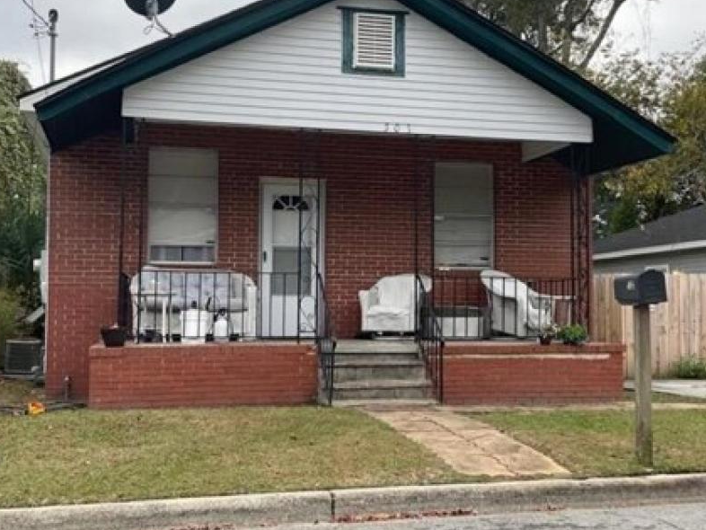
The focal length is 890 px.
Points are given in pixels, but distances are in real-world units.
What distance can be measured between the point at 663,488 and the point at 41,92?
8.38 meters

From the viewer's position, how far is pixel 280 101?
10.7 meters

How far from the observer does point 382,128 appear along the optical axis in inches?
431

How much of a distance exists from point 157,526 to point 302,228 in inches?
265

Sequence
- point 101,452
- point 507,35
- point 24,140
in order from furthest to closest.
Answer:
point 24,140 > point 507,35 > point 101,452

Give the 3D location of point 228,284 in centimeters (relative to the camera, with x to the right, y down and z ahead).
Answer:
(-159, 25, 1144)

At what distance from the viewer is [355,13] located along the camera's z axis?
11.2 m

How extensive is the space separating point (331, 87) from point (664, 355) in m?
7.96

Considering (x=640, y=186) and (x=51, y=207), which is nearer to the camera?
(x=51, y=207)

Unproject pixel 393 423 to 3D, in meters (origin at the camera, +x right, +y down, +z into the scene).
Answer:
(0.40, 1.55, 8.74)

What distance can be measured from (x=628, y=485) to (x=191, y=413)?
4515 millimetres

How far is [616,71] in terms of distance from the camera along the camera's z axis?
76.2 feet

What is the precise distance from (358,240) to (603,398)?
3878 mm

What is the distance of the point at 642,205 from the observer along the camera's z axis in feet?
112

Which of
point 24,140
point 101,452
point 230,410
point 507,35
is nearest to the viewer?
point 101,452

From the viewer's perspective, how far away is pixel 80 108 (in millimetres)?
10356

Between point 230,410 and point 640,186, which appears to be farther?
point 640,186

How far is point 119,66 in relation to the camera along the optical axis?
9.97 m

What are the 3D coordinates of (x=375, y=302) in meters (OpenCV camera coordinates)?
(0.29, 0.50, 11.95)

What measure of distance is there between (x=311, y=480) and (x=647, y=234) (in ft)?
75.1

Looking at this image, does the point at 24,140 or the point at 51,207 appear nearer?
the point at 51,207

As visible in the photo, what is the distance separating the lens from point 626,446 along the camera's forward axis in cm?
778

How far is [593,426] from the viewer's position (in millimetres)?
8726
